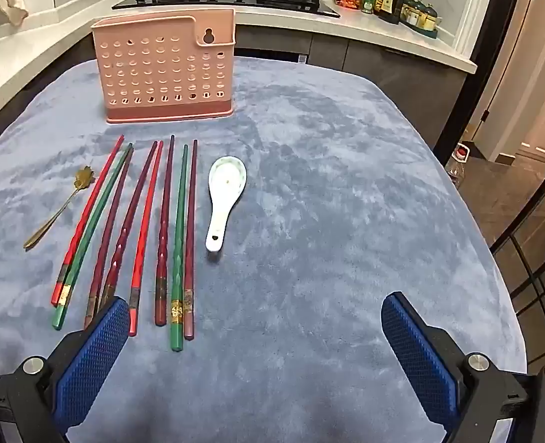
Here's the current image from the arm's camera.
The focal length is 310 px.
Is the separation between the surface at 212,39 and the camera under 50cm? yes
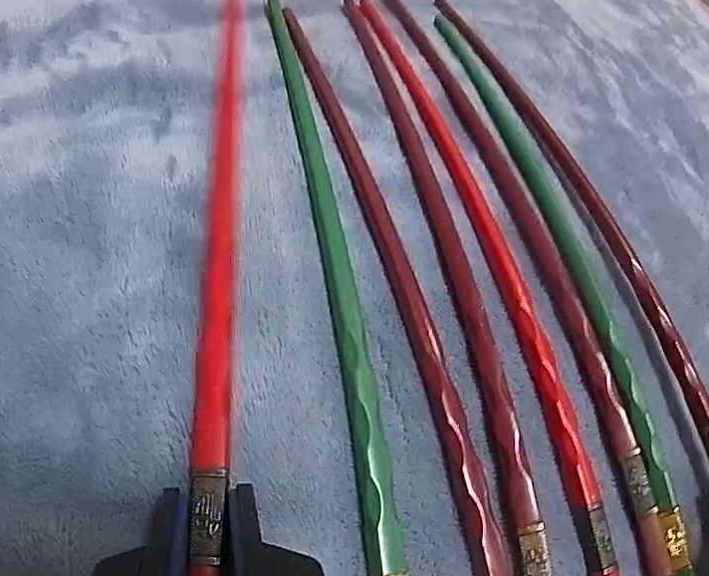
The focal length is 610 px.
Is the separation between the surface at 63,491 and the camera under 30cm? yes
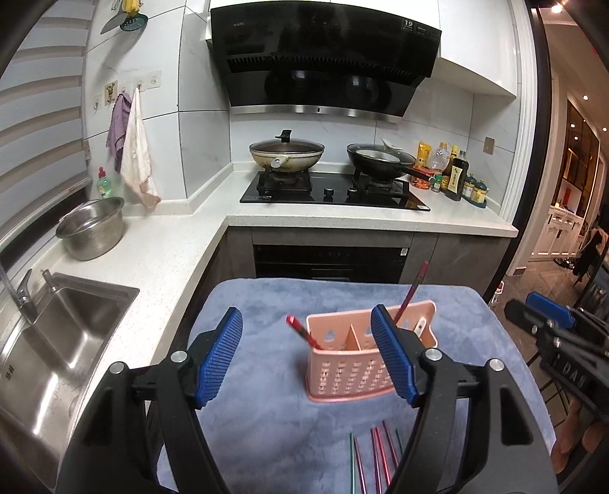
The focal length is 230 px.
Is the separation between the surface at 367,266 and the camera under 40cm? no
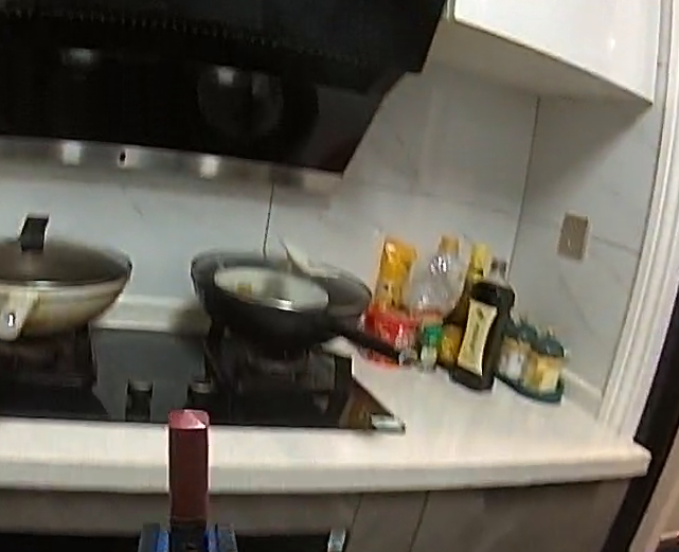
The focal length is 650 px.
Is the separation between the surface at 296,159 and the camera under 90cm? no
